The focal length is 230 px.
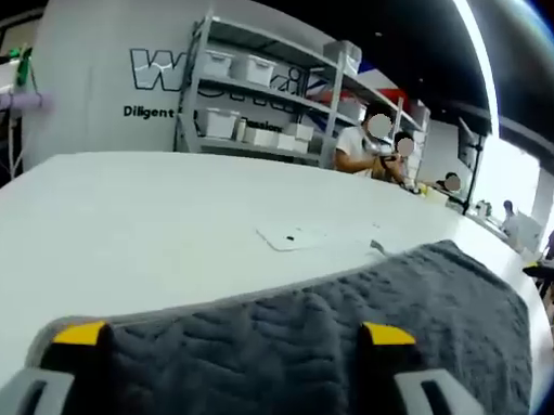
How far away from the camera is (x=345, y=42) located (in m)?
2.157

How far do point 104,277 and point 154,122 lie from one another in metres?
2.279

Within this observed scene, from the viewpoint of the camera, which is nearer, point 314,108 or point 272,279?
point 272,279

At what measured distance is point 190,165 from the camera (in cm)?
54.7

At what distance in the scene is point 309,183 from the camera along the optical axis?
0.623 meters

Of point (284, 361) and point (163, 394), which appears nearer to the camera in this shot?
point (163, 394)

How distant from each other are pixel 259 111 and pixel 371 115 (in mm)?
1429

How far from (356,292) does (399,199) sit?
75.0 centimetres

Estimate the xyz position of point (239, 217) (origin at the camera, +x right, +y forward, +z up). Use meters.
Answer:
(-0.050, 0.300, -0.013)

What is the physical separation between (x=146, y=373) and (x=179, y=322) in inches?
1.64

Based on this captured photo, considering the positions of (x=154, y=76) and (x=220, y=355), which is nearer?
(x=220, y=355)

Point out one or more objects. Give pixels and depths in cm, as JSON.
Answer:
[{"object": "white round-edged table", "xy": [119, 218], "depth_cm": 22.1}]

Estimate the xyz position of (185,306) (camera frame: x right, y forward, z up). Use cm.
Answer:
(-6.1, 13.6, -6.8)

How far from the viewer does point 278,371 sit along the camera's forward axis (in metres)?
0.100

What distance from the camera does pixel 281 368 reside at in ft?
0.332

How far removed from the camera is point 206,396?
0.250 ft

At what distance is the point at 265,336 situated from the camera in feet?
0.396

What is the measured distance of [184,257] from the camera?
0.620 ft
